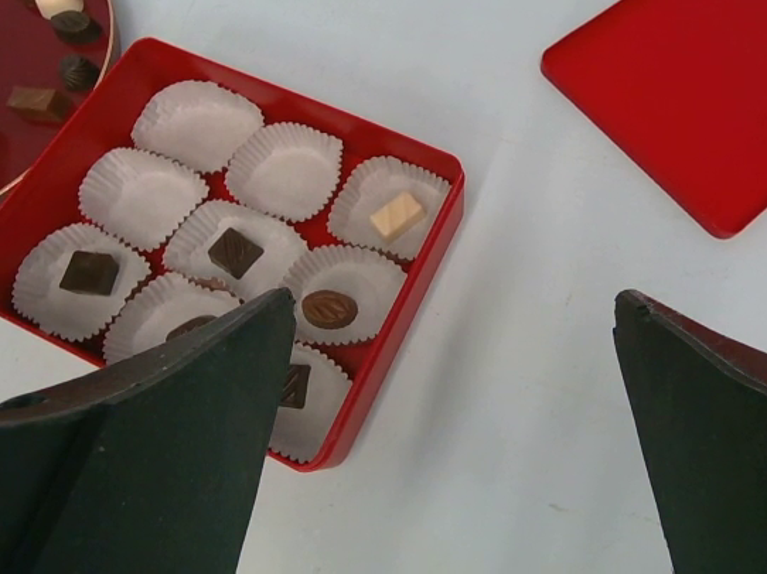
<question>Suppose you trimmed away the left half of the picture. Would most of the dark square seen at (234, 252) remain?</question>
<answer>No</answer>
<question>Would tapping the dark square from the right move it closer to the middle of the image?</question>
<answer>No</answer>
